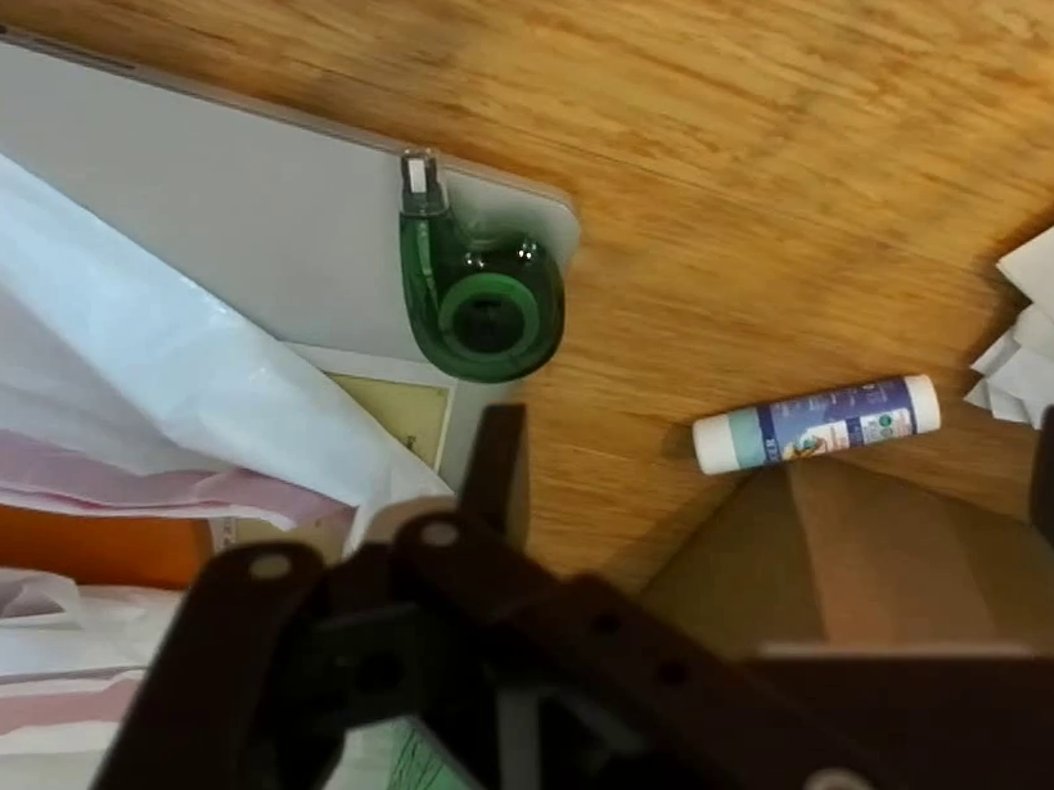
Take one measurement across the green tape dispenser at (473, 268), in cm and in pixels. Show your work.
True size: about 4.8 cm
Endpoints: (401, 268), (558, 268)
Size in pixels = 558 - 401 = 157 px
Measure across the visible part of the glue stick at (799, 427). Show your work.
True size: about 9.5 cm
Endpoints: (694, 449), (937, 400)
Size in pixels = sqrt((937 - 694)^2 + (449 - 400)^2) = 248 px
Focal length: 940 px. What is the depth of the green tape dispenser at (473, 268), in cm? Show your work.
Depth = focal length * true size / size in pixels = 940 * 4.8 / 157 = 28.7 cm
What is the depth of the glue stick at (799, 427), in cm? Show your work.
Depth = focal length * true size / size in pixels = 940 * 9.5 / 248 = 36.0 cm
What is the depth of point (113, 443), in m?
0.319
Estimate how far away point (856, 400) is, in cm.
36.6
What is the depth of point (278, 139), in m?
0.281
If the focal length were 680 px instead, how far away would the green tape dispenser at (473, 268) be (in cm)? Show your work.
Depth = focal length * true size / size in pixels = 680 * 4.8 / 157 = 20.8 cm
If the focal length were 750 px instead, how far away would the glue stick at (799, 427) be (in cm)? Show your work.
Depth = focal length * true size / size in pixels = 750 * 9.5 / 248 = 28.7 cm
